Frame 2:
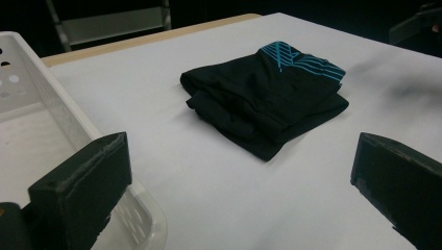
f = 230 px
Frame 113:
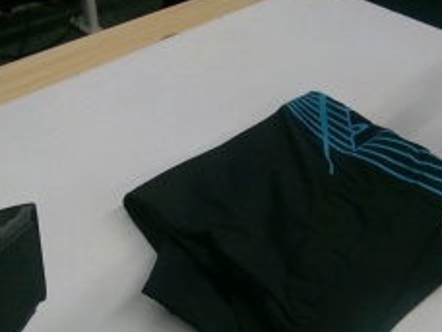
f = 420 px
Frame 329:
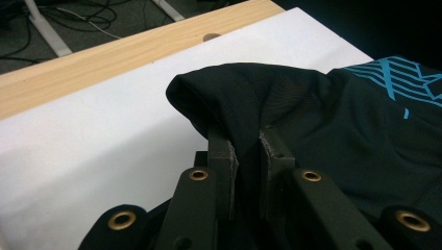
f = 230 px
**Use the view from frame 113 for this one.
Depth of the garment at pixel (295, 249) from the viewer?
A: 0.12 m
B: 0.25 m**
B

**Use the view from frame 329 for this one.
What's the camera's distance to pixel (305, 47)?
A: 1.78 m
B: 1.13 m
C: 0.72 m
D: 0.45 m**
D

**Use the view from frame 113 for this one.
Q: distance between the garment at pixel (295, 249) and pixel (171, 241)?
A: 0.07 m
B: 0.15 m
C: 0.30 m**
A

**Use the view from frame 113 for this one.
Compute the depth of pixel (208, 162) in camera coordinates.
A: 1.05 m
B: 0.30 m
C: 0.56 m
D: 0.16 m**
B

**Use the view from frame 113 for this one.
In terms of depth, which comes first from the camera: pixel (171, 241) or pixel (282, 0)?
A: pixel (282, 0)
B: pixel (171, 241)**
B

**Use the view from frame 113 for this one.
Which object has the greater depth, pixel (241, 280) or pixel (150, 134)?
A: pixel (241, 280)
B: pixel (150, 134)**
B

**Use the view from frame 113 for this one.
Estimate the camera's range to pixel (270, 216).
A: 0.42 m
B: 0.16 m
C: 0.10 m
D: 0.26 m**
D

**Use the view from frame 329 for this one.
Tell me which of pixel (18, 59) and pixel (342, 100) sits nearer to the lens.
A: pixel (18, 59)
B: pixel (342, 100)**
B

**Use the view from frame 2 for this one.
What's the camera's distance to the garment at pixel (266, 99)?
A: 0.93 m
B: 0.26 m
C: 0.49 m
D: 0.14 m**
B

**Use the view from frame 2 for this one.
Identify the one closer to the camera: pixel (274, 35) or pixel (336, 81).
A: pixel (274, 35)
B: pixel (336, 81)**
B

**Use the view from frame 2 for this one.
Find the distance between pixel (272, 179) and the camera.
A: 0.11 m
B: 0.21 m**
B

